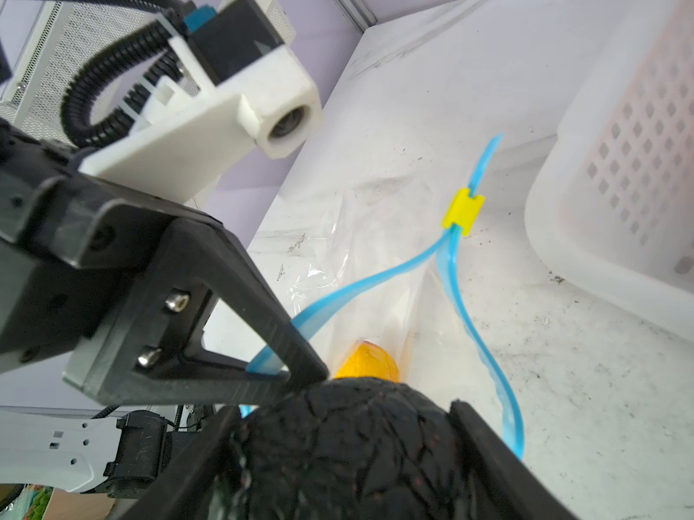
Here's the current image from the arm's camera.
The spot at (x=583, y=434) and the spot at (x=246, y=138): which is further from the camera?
the spot at (x=583, y=434)
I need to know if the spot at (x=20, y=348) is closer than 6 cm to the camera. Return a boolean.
false
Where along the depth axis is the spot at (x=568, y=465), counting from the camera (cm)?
18.5 cm
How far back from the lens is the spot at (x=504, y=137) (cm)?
28.8 cm
